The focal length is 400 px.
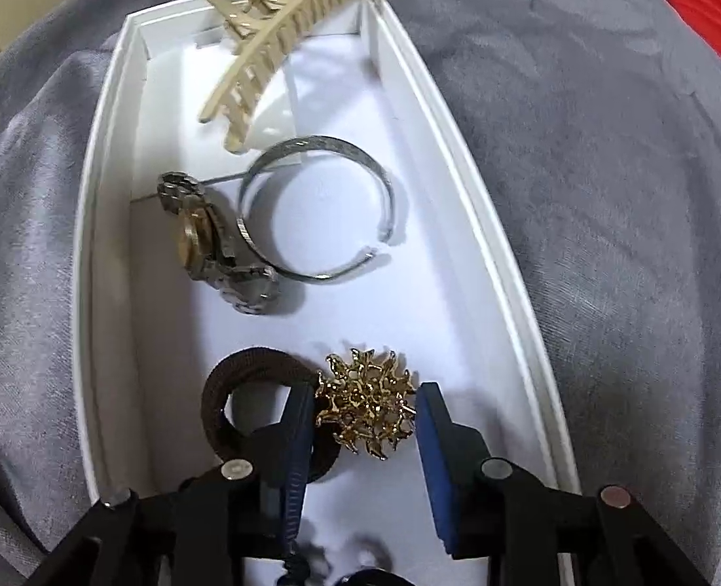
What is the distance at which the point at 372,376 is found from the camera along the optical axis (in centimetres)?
13.0

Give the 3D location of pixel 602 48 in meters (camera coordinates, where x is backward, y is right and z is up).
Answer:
(-0.296, 0.241, 0.244)

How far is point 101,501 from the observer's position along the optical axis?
0.207ft

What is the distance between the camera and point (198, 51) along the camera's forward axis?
178mm

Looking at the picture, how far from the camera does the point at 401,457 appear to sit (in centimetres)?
12.7

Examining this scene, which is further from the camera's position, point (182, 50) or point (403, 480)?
point (182, 50)

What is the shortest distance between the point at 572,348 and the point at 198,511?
0.145 metres

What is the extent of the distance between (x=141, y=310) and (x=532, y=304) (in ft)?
0.494

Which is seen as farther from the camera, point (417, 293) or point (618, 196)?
point (618, 196)

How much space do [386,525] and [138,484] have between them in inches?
3.22

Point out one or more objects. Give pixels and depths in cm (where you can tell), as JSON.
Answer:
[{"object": "gold brooch", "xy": [365, 406], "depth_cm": 12.5}, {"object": "brown hair tie", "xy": [243, 399]}, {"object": "grey cloth", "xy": [656, 268], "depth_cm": 17.4}, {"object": "watch", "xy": [211, 249], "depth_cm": 13.2}, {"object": "silver bangle", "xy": [319, 216]}, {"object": "long white tray", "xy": [499, 262], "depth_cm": 12.0}]

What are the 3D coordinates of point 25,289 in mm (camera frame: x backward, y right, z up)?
(-134, -148, 2)

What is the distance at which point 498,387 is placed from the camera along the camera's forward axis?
0.127 metres

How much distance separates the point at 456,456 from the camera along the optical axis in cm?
8.4

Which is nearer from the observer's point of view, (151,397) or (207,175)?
(151,397)

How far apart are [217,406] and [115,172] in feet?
0.325

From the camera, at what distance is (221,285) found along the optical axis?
13.4 cm

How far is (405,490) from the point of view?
0.123 meters
